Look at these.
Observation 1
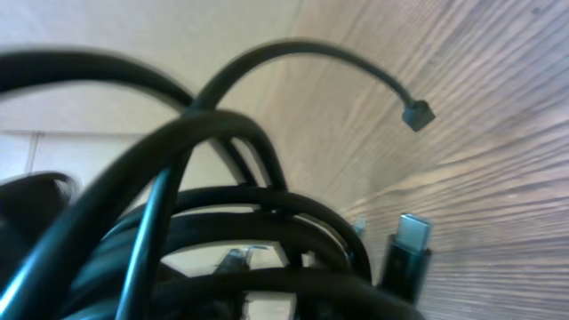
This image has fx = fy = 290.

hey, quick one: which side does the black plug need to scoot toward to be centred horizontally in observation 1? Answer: left
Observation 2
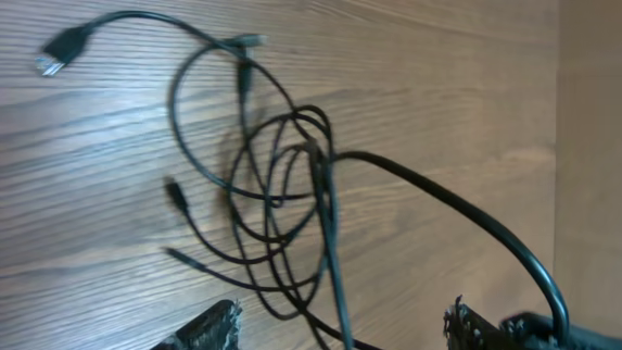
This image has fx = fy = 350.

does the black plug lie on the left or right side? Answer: left
